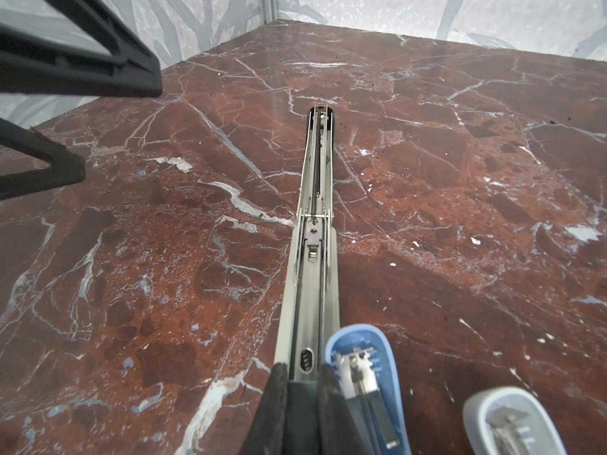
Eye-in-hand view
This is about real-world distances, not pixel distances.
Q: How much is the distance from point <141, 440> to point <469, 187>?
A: Roughly 27.2cm
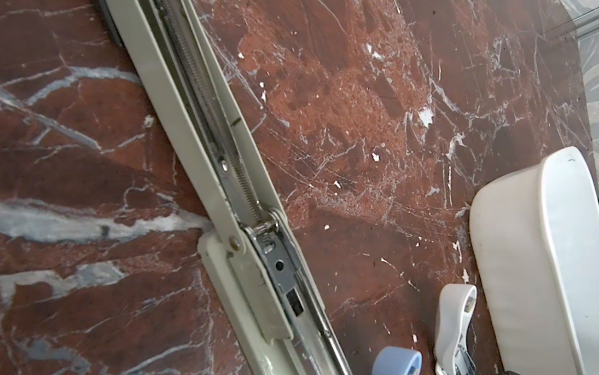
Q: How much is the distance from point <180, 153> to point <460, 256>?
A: Roughly 23.0cm
